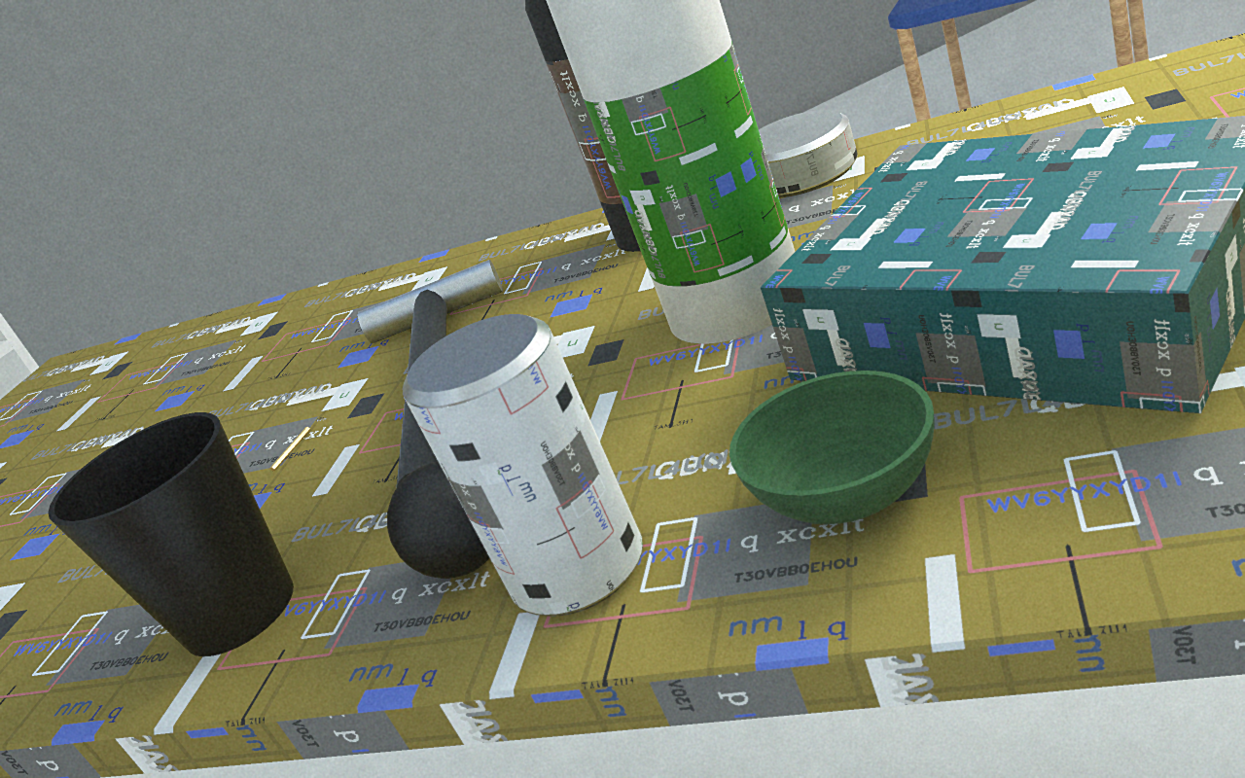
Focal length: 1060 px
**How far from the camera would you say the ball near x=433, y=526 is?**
48.9 cm

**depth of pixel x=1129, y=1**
223.9 cm

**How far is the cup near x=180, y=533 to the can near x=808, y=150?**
49.3 cm

